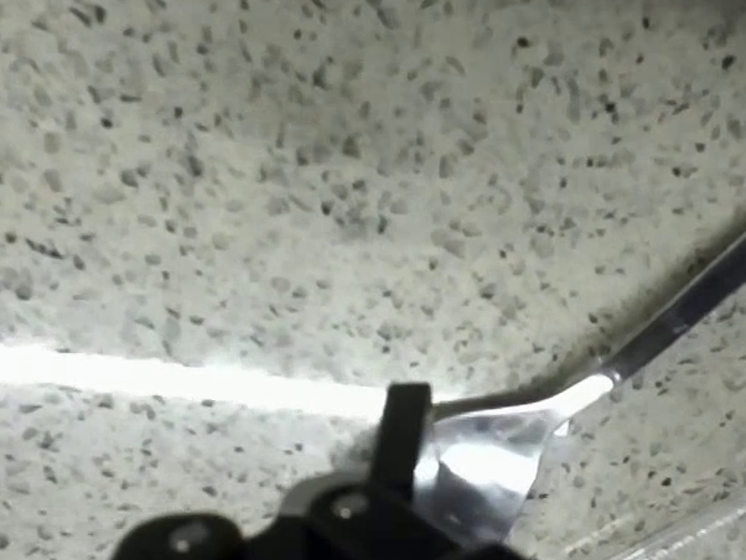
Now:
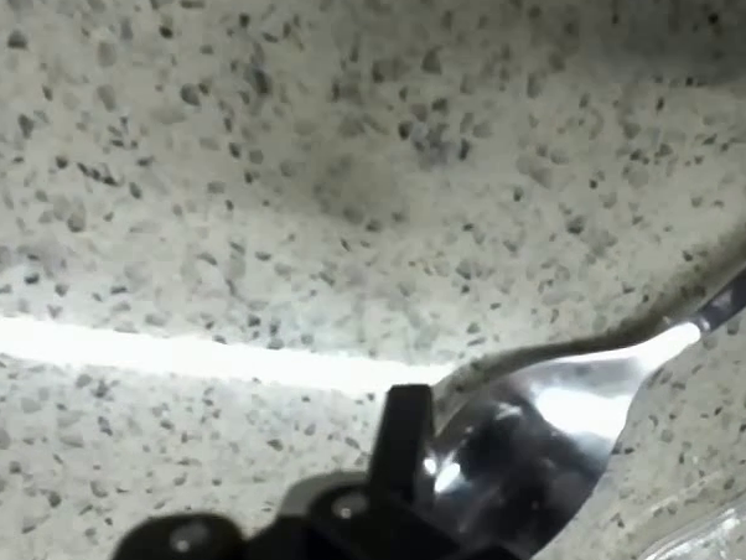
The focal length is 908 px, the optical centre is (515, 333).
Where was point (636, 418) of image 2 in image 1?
[548, 465]
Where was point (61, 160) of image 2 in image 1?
[10, 236]
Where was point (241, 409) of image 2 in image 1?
[177, 459]
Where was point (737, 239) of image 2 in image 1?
[639, 304]
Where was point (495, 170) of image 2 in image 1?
[411, 242]
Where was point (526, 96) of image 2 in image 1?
[438, 177]
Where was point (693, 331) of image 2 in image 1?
[603, 384]
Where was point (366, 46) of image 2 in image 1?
[290, 134]
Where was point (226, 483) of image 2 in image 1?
hidden
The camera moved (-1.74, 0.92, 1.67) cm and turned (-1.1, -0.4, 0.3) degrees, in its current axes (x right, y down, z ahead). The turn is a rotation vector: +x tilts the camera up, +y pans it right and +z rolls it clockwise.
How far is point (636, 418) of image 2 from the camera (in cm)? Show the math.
In image 1: (548, 465)
Lens distortion: small
With the camera's turn undone = (548, 465) rotated by (1.1, 0.4, -0.3) degrees = (555, 447)
Parallax in x = 555 - 636 = -81 px
Pixels from centre = 555 - 515 = 40 px
Depth = (focal length * move right - pixels from centre * move ahead) / parallax = (908 * (-1.74) - 40 * 1.67) / (-81) = (-1579.92 - 66.8) / (-81) = -1646.72 / (-81) = 20.3 cm
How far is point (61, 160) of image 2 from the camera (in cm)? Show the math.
In image 1: (10, 236)
Lens distortion: small
With the camera's turn undone = (10, 236) rotated by (1.1, 0.4, -0.3) degrees = (17, 221)
Parallax in y = 221 - 160 = 61 px
Pixels from centre = 221 - 333 = -112 px
Depth = (focal length * move down - pixels from centre * move ahead) / parallax = (908 * 0.92 - (-112) * 1.67) / 61 = (835.36 - (-187.04)) / 61 = 1022.4 / 61 = 16.8 cm
